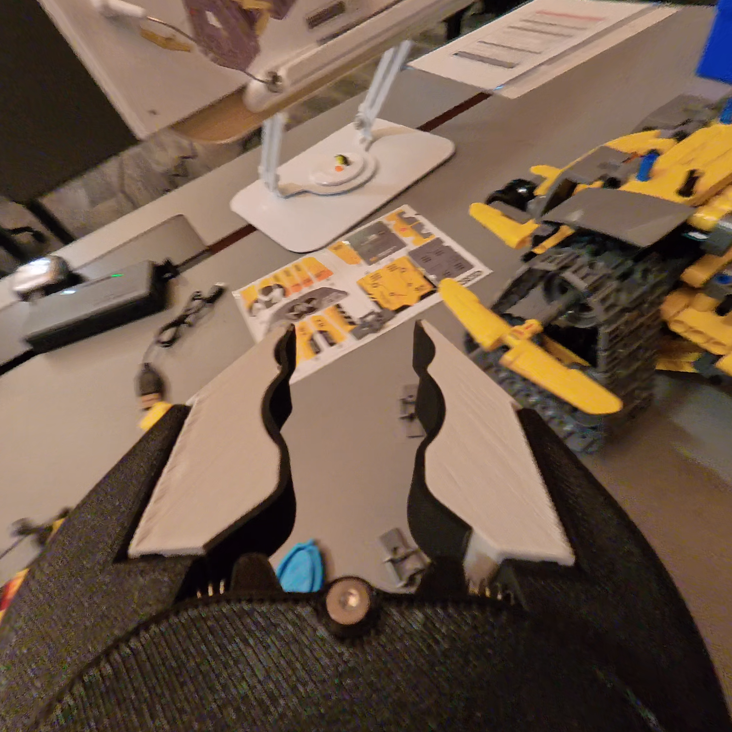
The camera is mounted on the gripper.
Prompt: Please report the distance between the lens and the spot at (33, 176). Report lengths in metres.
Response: 0.198 meters.

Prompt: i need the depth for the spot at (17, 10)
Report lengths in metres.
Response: 0.179 meters.

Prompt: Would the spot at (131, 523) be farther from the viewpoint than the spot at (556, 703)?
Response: Yes.

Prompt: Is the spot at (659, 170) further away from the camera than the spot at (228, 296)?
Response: No.

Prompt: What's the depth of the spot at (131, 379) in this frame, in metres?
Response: 0.306 meters.

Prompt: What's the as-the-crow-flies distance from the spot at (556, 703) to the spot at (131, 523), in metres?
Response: 0.068 meters.

